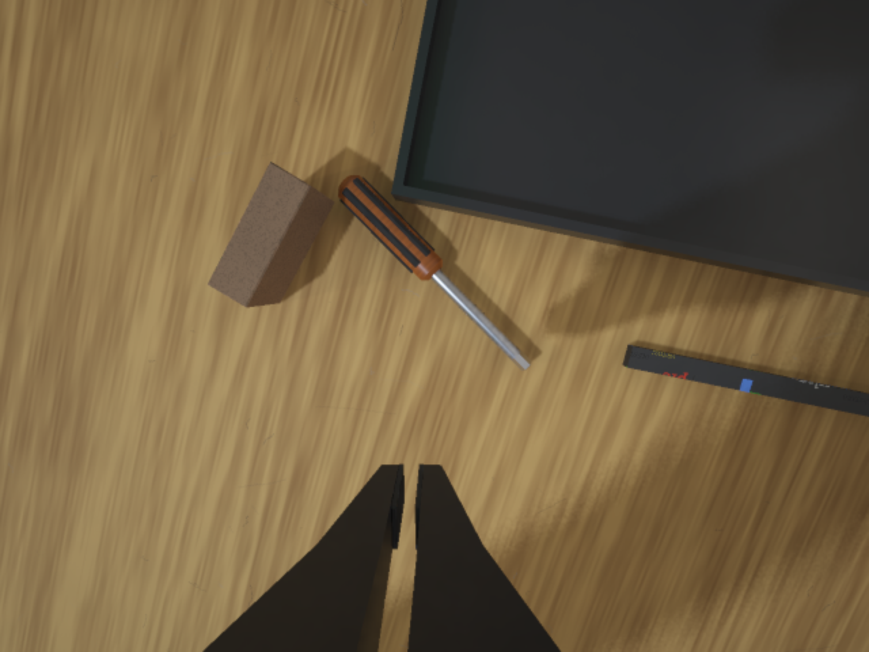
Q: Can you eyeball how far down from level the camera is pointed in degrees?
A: 83
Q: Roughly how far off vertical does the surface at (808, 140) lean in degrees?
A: 90
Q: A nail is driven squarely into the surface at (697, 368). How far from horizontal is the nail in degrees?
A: 89
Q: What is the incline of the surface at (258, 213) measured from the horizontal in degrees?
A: 0
